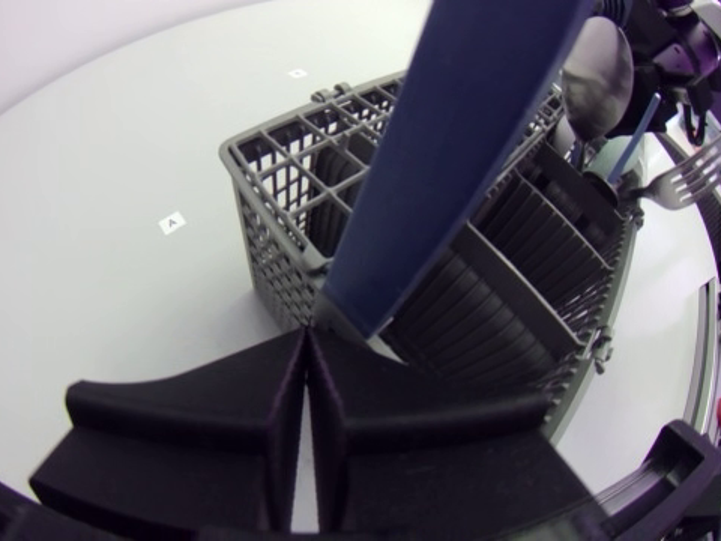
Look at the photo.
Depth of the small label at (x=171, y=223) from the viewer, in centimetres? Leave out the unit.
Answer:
21.8
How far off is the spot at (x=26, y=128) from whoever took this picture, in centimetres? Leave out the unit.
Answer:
22.9
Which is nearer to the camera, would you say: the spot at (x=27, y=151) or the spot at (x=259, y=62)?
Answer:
spot at (x=27, y=151)
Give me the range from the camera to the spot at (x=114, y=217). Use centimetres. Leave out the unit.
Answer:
21.0
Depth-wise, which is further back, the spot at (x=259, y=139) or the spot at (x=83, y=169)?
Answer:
spot at (x=83, y=169)
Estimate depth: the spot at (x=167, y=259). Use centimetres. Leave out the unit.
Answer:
20.5
